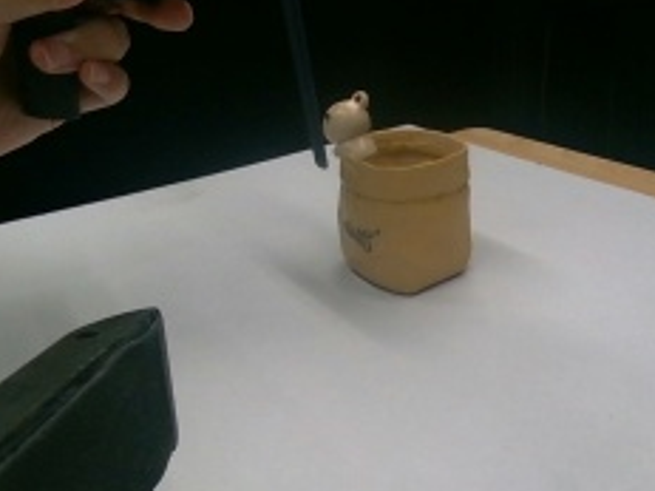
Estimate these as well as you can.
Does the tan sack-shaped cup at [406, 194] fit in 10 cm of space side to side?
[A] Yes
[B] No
A
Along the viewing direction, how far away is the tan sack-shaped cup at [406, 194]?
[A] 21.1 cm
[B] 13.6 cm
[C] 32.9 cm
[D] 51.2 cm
C
